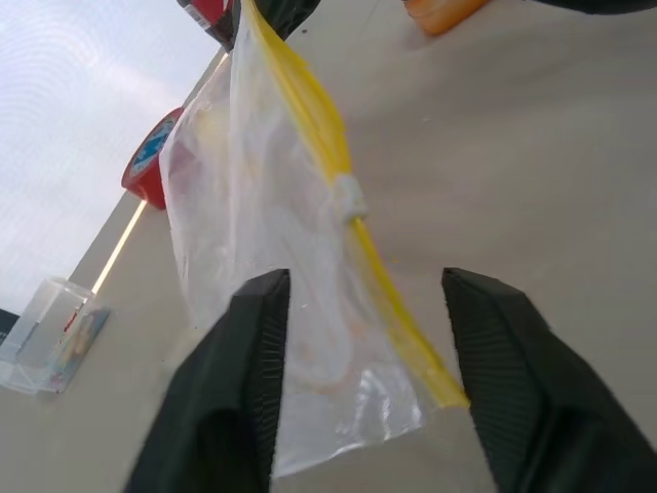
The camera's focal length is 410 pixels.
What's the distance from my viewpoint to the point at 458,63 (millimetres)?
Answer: Depth: 243 millimetres.
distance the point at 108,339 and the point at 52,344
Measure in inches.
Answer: approx 3.5 inches
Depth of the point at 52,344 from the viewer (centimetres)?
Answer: Looks like 41.8 centimetres.
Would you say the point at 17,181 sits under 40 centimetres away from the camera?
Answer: no
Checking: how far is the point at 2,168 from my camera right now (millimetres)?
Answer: It's 636 millimetres away.
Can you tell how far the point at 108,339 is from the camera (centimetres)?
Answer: Looks like 38.0 centimetres.
